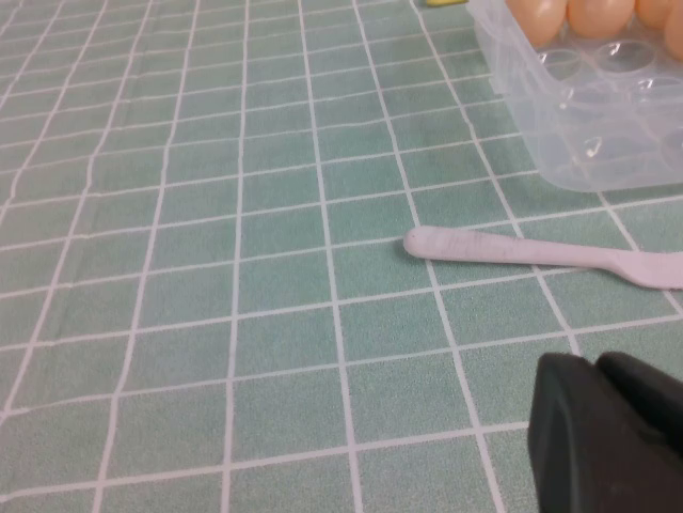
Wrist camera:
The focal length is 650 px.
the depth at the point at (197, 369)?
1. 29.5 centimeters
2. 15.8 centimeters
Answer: 1. 29.5 centimeters
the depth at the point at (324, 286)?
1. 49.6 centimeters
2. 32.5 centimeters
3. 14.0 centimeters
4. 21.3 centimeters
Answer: 2. 32.5 centimeters
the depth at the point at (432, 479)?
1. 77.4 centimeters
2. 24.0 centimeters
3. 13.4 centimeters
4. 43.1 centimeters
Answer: 2. 24.0 centimeters
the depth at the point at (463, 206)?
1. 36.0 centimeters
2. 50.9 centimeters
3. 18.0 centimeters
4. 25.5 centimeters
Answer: 1. 36.0 centimeters
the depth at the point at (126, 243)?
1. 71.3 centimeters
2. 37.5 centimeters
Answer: 2. 37.5 centimeters
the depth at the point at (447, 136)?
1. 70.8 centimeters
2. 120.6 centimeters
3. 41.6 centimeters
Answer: 3. 41.6 centimeters
